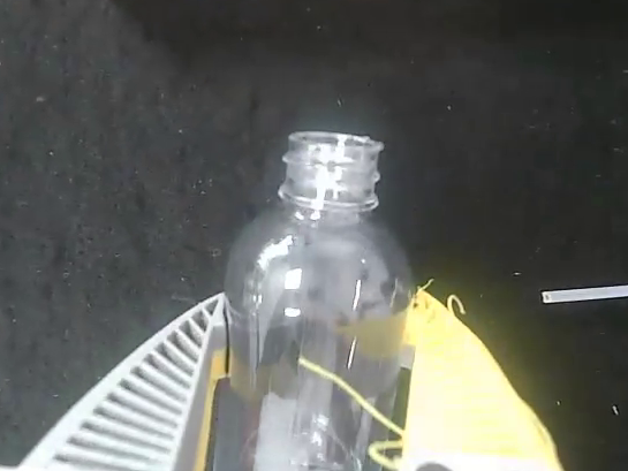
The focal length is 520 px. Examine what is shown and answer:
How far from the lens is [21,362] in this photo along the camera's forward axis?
0.593 feet

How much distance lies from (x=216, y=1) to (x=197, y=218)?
0.238 ft

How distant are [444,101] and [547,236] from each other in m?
0.056

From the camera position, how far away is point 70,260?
0.587 ft

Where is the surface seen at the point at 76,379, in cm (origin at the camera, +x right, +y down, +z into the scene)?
(-8.2, 5.0, 18.0)

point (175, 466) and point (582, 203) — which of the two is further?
point (582, 203)

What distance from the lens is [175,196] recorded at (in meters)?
0.177

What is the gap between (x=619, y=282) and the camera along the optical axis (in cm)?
17.3

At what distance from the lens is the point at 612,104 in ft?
0.567

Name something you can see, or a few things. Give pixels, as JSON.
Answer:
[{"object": "clear bottle", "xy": [315, 301]}]

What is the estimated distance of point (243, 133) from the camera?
0.176 m

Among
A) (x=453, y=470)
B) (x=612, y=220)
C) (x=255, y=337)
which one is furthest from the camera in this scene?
(x=612, y=220)

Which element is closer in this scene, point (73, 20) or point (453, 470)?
point (453, 470)

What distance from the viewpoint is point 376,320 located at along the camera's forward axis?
0.361 ft

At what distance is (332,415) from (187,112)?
0.113 meters

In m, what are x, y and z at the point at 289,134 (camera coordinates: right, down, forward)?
(-0.008, -0.034, 0.175)

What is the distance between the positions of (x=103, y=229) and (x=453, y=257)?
0.119 metres

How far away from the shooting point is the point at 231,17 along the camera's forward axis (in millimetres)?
175
